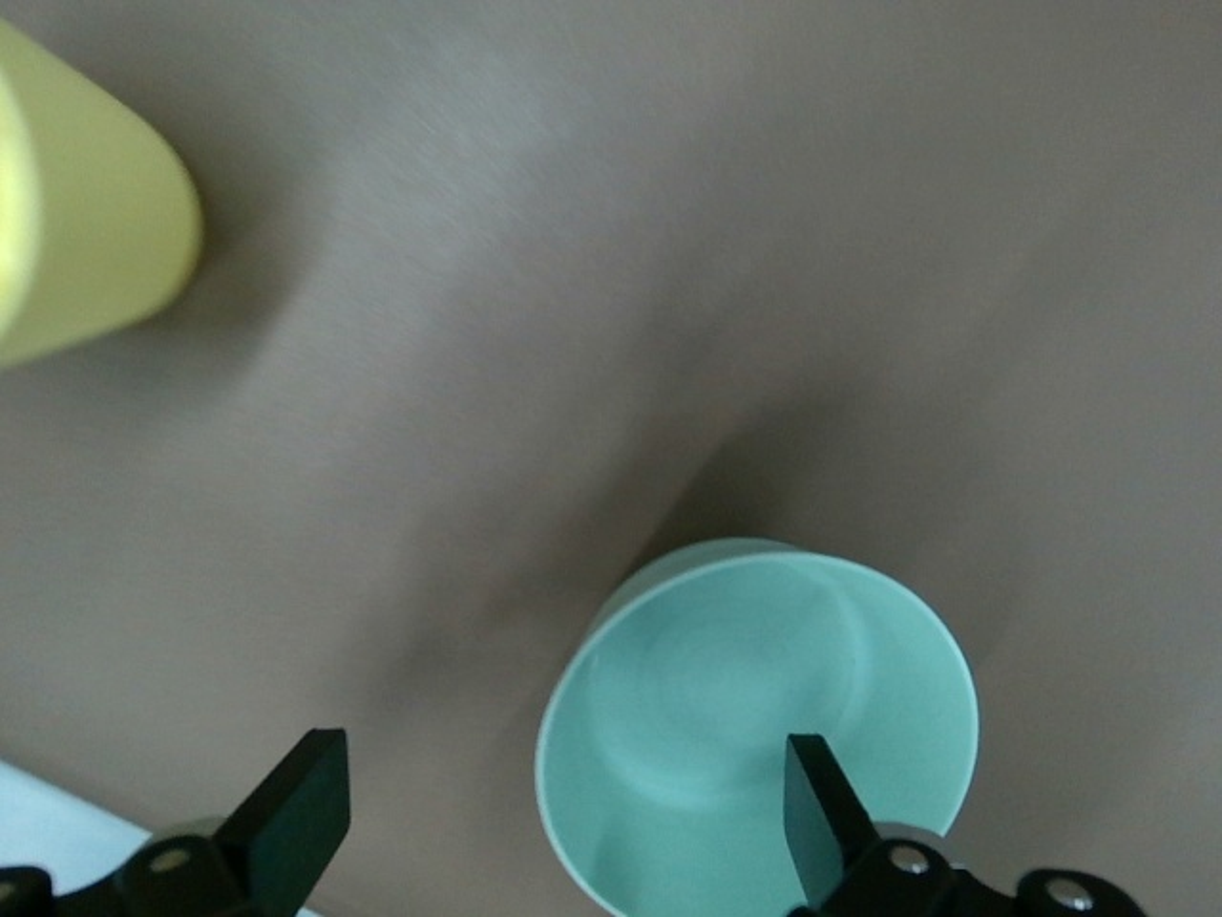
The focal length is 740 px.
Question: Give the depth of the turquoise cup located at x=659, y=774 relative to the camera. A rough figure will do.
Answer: 24 centimetres

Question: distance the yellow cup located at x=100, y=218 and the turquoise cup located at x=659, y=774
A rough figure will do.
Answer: 21 centimetres

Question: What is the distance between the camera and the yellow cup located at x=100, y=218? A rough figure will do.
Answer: 14 centimetres

